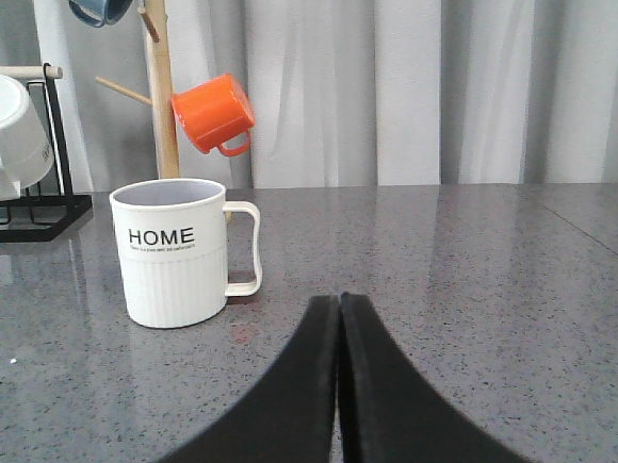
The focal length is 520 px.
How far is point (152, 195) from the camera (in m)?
0.42
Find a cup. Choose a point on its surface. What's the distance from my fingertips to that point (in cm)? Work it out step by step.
Where the fingertips would meet: at (351, 350), depth ≈ 11.7 cm
Cup: at (168, 219), depth ≈ 36.4 cm
Forward = object depth - fingertip depth = 36.4 - 11.7 = 24.7 cm
Right of the fingertips ≈ -12.0 cm
Down from the fingertips ≈ -2.3 cm
Total distance = √(forward² + right² + down²) = √(24.7² + (-12.0)² + (-2.3)²) = 27.6 cm
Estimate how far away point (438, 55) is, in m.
0.71
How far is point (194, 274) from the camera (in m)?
0.38
